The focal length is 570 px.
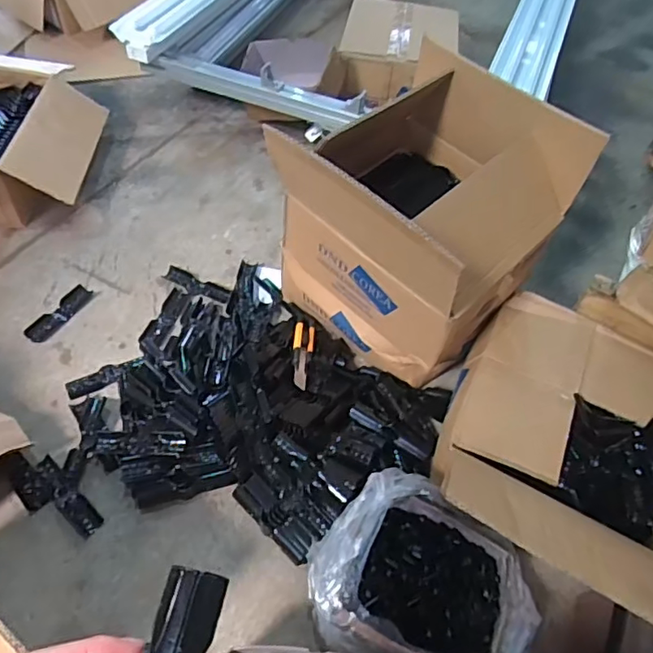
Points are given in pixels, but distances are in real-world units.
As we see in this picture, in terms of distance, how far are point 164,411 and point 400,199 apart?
18.39 inches

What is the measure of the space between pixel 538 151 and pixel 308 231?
1.122 ft

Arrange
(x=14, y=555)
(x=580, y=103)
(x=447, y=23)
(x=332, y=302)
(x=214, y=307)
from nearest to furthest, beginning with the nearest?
(x=14, y=555) < (x=332, y=302) < (x=214, y=307) < (x=447, y=23) < (x=580, y=103)

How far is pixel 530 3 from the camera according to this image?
54.43 inches

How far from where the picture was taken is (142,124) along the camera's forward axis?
131.0 centimetres

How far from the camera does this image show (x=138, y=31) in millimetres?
1179

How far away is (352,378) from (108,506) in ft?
1.289

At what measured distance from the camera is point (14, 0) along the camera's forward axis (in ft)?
4.896

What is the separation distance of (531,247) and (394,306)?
20.9cm

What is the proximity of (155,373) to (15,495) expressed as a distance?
0.242 m

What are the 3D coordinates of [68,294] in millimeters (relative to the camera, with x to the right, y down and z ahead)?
(-449, -56, 994)

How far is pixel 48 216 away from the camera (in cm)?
107.8

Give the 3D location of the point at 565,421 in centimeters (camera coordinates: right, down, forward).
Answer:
(31.8, 12.6, 75.8)

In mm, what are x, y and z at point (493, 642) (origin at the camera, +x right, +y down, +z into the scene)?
(194, 367, 662)

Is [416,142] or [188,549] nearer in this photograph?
[188,549]

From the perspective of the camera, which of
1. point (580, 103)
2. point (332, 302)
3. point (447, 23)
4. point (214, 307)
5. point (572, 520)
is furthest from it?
point (580, 103)

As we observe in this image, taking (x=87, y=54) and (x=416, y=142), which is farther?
(x=87, y=54)

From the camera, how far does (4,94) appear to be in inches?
45.84

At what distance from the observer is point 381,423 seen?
0.848 meters

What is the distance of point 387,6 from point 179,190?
722 millimetres

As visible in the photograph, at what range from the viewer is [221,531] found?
0.772 metres

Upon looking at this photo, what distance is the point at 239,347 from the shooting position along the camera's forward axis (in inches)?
35.92

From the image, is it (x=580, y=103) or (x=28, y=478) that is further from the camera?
(x=580, y=103)
